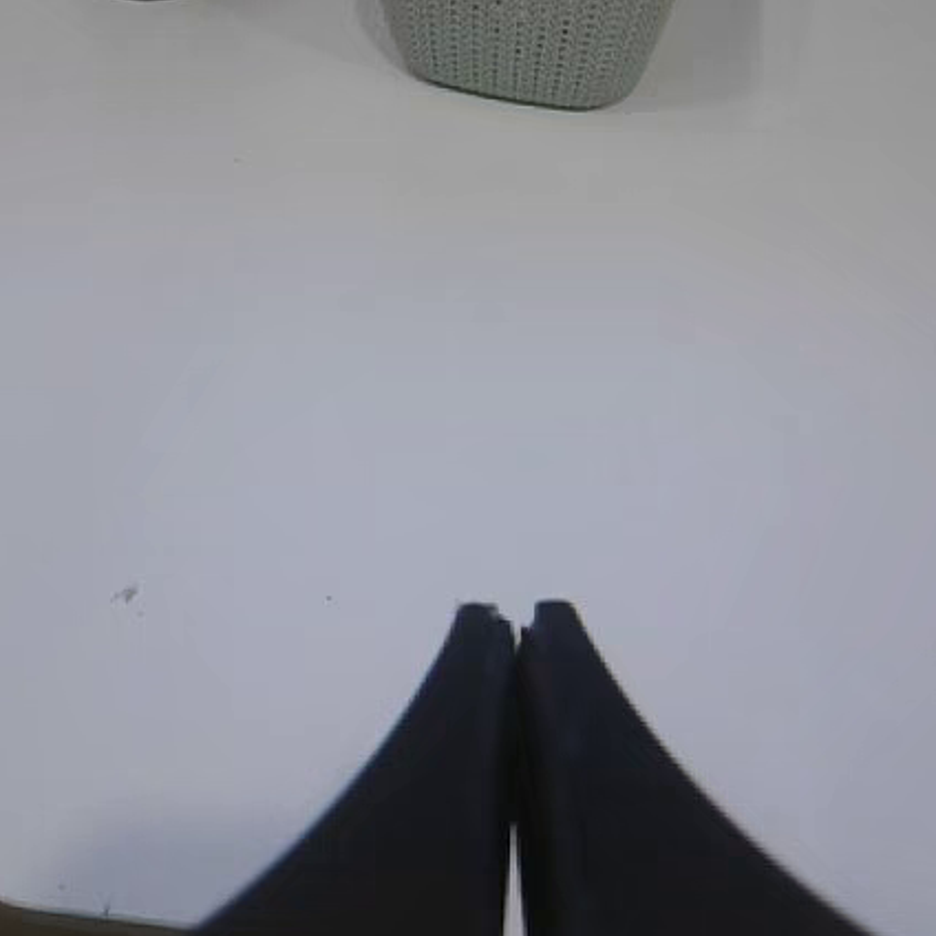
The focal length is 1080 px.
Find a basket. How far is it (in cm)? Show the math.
Location: (475, 25)
Endpoints: (385, 14), (667, 14)
Apparent span = 667 - 385 = 282 px
True span ≈ 13.5 cm
Depth = focal length × true span / apparent span = 1080 × 13.5 / 282 = 51.7 cm
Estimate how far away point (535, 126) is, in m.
0.531
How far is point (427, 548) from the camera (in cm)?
37.6
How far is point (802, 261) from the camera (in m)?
0.485
